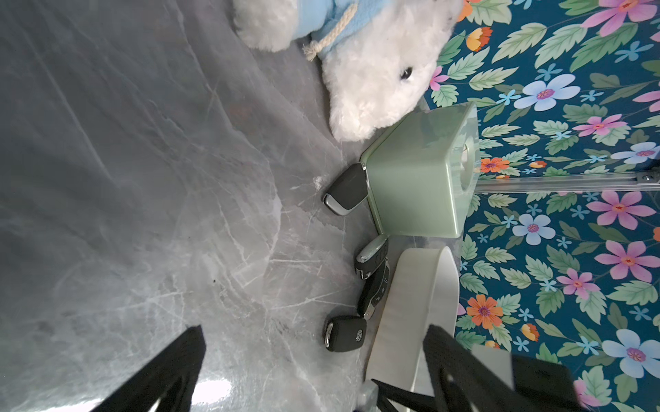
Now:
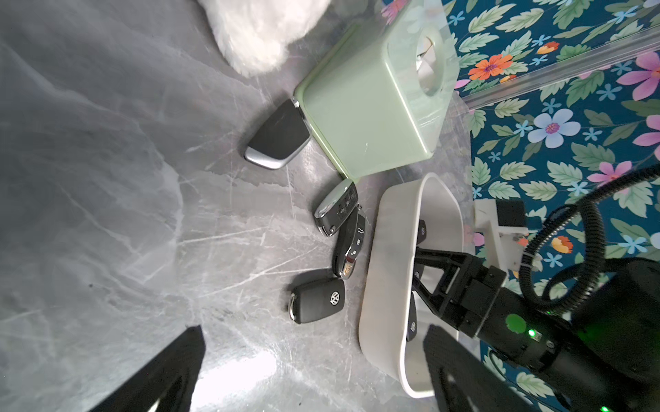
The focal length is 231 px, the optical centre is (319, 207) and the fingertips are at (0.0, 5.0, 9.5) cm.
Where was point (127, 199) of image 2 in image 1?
[250, 218]
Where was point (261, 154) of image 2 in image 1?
[335, 202]
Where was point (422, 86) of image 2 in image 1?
[461, 182]
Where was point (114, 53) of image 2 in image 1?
[268, 109]
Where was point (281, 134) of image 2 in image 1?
[351, 189]
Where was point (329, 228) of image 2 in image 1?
[366, 273]
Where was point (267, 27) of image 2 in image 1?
[369, 116]
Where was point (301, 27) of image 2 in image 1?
[392, 122]
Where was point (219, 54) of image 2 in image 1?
[326, 122]
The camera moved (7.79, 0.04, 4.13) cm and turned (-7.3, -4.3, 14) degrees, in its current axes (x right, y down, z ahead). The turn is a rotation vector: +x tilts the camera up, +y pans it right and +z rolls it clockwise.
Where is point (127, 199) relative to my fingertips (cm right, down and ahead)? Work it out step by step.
Same point in image 1: (250, 218)
Lens distortion: small
Corrected for the turn = (250, 218) rotated by (7.3, 4.3, -14) degrees = (270, 203)
Parallax in x = 270 − 127 = 143 px
Pixels from centre = 270 − 319 = -49 px
Depth = (focal length × move right − pixels from centre × move ahead) ÷ parallax = (231 × 7.79 − (-49) × 4.13) ÷ 143 = (1799.49 − (-202.37)) ÷ 143 = 2001.86 ÷ 143 = 14.0 cm
Right of the camera = (x − centre x) × depth ÷ focal length = (127 − 319) × 14.0 ÷ 231 = -11.6 cm
Down from the camera = (y − centre y) × depth ÷ focal length = (199 − 207) × 14.0 ÷ 231 = -0.5 cm
From the fingertips = (right, down, depth) − fingertips = (-11.6, -0.5, 14.0) − (0.0, 5.0, 9.5) = (-11.6, -5.5, 4.5) cm
Between the fingers? no
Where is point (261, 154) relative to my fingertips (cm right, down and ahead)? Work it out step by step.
Same point in image 1: (335, 202)
Lens distortion: small
Corrected for the turn = (335, 202) rotated by (7.3, 4.3, -14) degrees = (347, 166)
Parallax in x = 347 − 261 = 86 px
Pixels from centre = 347 − 319 = 28 px
Depth = (focal length × move right − pixels from centre × move ahead) ÷ parallax = (231 × 7.79 − 28 × 4.13) ÷ 86 = (1799.49 − 115.64) ÷ 86 = 1683.85 ÷ 86 = 19.6 cm
Right of the camera ≈ -4.9 cm
Down from the camera ≈ -4.2 cm
From the fingertips = (right, down, depth) − fingertips = (-4.9, -4.2, 19.6) − (0.0, 5.0, 9.5) = (-4.9, -9.2, 10.1) cm
Between the fingers? no
